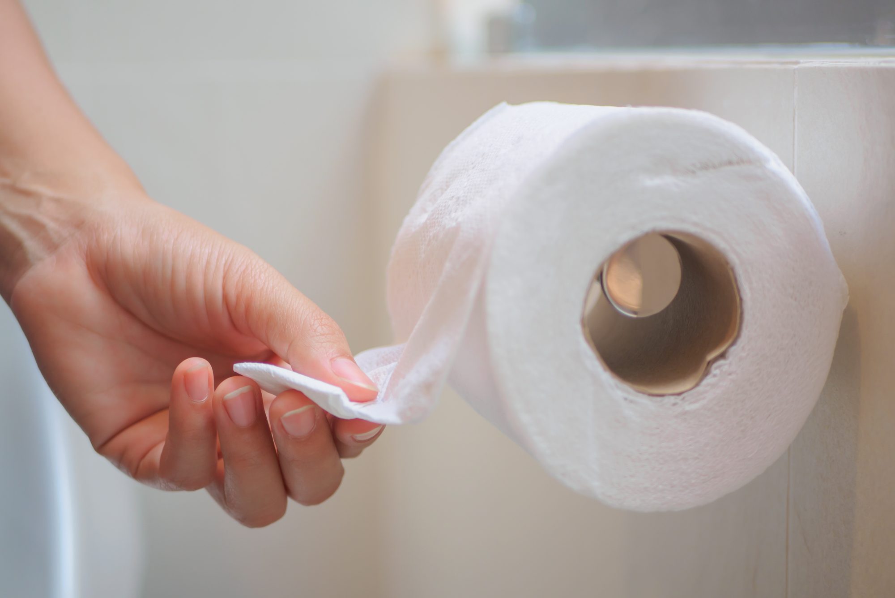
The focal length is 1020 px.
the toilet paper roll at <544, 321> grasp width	9.4 cm.
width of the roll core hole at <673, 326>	4.1 cm.
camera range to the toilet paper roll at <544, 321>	23.6 cm.
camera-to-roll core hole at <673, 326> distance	30.6 cm.
